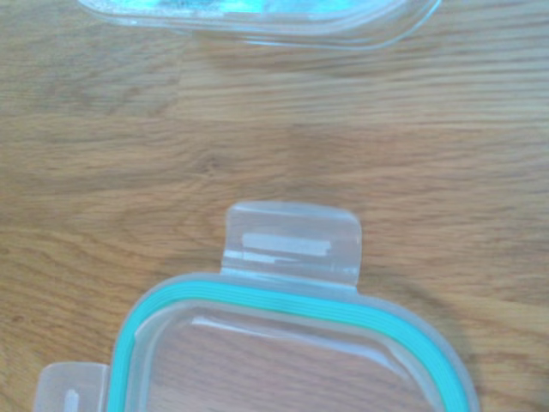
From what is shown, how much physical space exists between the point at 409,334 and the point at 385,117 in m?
0.069

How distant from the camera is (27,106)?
0.231 meters

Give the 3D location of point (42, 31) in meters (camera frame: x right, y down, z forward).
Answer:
(-0.107, -0.079, 0.231)

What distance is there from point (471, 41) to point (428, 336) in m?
0.091

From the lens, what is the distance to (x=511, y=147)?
0.153m

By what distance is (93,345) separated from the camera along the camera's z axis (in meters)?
0.205

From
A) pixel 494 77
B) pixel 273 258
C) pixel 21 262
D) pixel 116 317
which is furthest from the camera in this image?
pixel 21 262

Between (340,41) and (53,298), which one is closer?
(340,41)

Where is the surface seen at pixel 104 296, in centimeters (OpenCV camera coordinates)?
(-7.0, 3.5, 20.5)

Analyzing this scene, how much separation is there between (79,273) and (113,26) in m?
0.103

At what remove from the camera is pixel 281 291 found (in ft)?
0.560

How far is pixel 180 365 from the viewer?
0.617 ft

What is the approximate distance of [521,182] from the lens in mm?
151

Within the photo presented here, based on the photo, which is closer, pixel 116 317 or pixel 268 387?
pixel 268 387

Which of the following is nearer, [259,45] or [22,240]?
[259,45]

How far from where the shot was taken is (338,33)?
178 millimetres

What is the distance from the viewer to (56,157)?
0.726ft

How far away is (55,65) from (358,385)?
18.2cm

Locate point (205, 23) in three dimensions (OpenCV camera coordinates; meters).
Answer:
(-0.029, -0.071, 0.199)

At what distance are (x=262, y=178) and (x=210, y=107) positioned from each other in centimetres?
3.6

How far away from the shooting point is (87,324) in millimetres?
207

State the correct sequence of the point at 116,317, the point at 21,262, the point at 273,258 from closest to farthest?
the point at 273,258, the point at 116,317, the point at 21,262

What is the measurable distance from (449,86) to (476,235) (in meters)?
0.047
